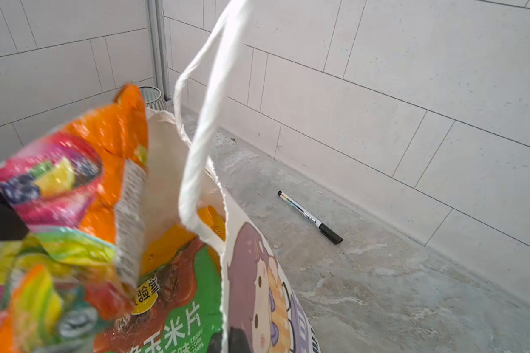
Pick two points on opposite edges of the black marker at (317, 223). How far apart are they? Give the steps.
Physical span ≈ 13.9 cm
Endpoints: (278, 192), (340, 242)
Span in the image = √((340 - 278)² + (242 - 192)²) = 80 px
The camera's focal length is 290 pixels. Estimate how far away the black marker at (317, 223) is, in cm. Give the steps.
Depth = focal length × physical span / span in the image = 290 × 13.9 / 80 = 50.4 cm
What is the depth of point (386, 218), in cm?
54.1
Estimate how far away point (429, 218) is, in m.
0.488
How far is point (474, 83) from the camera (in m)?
0.376
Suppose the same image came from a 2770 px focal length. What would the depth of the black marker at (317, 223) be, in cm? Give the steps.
Depth = focal length × physical span / span in the image = 2770 × 13.9 / 80 = 481.3 cm
